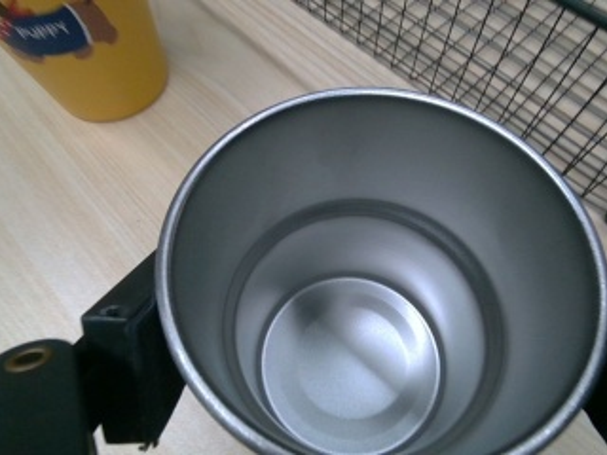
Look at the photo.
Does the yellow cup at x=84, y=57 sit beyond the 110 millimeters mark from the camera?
Yes
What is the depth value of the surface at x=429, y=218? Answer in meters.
From where the picture was taken, the surface at x=429, y=218 is about 0.108 meters away.
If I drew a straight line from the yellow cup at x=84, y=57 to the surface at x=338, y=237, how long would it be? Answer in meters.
Measured point to point, the yellow cup at x=84, y=57 and the surface at x=338, y=237 are 0.139 meters apart.
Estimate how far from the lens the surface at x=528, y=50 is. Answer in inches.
The surface at x=528, y=50 lies at roughly 9.0 inches from the camera.
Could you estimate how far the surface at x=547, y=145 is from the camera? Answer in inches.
The surface at x=547, y=145 lies at roughly 8.1 inches from the camera.
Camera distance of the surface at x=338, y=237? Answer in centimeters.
In this image, the depth of the surface at x=338, y=237 is roughly 12.2 centimeters.
